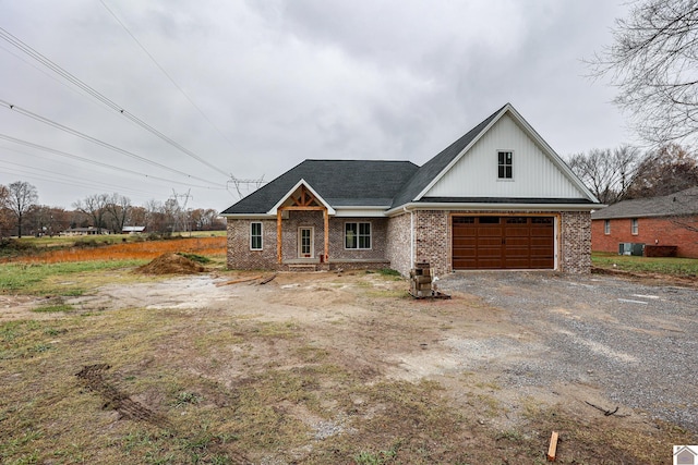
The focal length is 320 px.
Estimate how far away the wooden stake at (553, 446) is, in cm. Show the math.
Edge pixels: (555, 431), (550, 461)
Physical size ≈ 27.0 cm
Apparent size = sqrt((555 - 550)^2 + (461 - 431)^2) = 30 px
Depth = focal length * physical size / apparent size = 320 * 27.0 / 30 = 288.0 cm
